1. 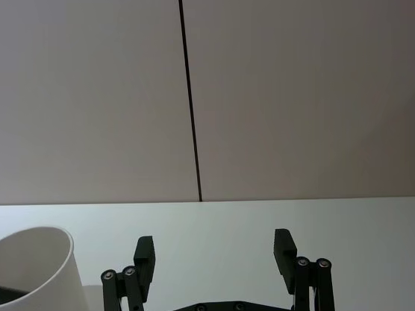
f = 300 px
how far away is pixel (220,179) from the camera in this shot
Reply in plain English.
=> I'd estimate 46.9 cm.
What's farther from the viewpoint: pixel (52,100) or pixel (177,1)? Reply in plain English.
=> Pixel (52,100) is the farther one.
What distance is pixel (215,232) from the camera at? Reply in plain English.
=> 43.1 cm from the camera.
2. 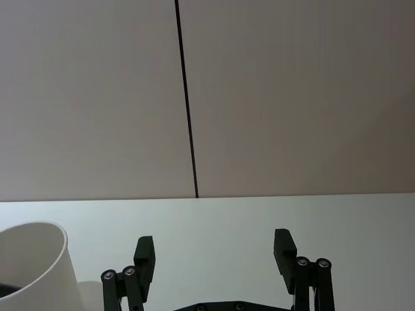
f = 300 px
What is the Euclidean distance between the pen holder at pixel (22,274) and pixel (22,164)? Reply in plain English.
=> Somewhere around 24.4 cm.
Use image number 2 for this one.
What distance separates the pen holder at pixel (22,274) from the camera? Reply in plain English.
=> The depth is 29.1 cm.
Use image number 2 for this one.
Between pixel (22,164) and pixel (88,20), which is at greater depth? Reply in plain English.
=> It's pixel (22,164).
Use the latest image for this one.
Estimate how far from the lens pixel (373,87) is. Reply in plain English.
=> About 38.1 cm from the camera.
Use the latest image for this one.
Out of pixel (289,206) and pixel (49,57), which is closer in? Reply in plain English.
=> Pixel (49,57) sits closer.
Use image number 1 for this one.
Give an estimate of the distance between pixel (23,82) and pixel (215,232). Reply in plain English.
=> That's roughly 34.5 cm.
